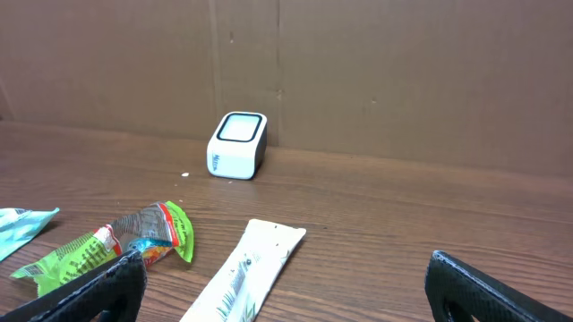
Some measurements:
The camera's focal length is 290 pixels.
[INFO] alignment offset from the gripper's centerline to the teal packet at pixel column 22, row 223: left 330 mm; down 152 mm
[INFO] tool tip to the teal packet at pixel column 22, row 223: 426 mm
